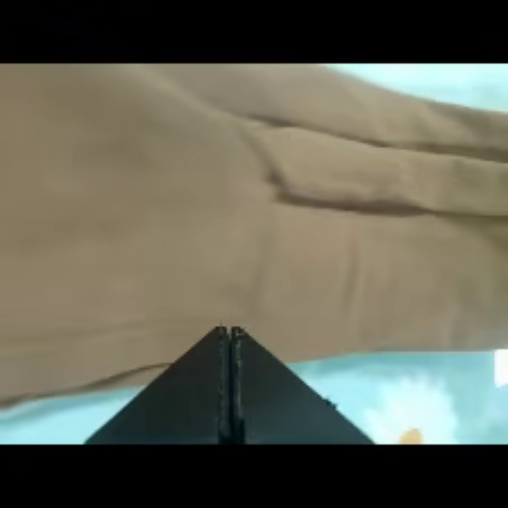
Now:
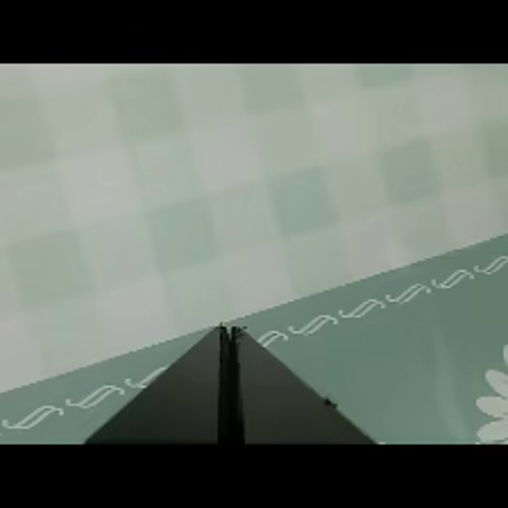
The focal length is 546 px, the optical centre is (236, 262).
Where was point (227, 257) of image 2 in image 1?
[139, 254]
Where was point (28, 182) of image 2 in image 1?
out of view
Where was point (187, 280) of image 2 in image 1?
[84, 276]
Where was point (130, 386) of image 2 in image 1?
out of view
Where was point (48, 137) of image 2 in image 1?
out of view
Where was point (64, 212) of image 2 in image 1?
out of view
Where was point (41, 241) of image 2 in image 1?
out of view
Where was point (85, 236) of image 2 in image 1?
out of view
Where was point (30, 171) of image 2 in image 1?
out of view
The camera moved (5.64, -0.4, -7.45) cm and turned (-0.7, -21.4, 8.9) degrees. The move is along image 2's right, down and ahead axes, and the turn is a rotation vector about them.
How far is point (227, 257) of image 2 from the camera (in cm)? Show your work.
Match in image 1: (139, 254)
Lens distortion: small
Without the rotation = (139, 254) rotated by (0.7, 21.4, -8.9) degrees = (344, 246)
Shift in x = 344 - 227 = 117 px
Pixels from centre = 344 - 236 = 108 px
Depth = (focal length * move right - pixels from centre * move ahead) / shift = (546 * 5.64 - 108 * (-7.45)) / 117 = (3079.44 - (-804.6)) / 117 = 3884.04 / 117 = 33.2 cm
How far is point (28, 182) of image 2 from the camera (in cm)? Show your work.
Match in image 1: out of view, so can't triangulate
Depth by eye ≈ 30.7 cm
